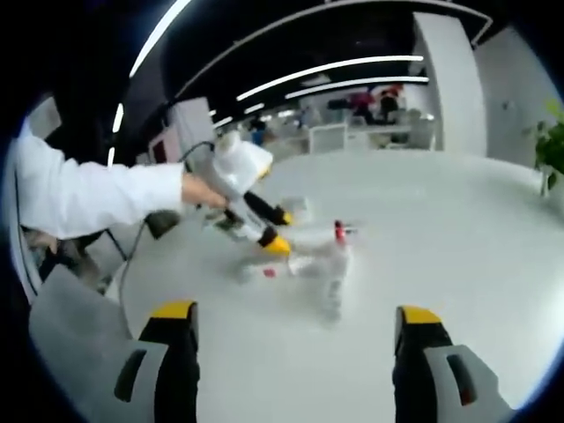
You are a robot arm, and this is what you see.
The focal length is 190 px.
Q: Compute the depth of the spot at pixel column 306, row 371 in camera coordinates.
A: About 14.0 centimeters
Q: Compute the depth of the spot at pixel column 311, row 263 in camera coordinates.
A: About 27.0 centimeters
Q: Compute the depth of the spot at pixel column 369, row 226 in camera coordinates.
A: About 33.0 centimeters
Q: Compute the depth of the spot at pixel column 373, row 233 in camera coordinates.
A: About 30.8 centimeters
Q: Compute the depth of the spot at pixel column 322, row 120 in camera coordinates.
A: About 424.6 centimeters
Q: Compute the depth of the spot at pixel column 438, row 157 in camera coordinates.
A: About 63.2 centimeters
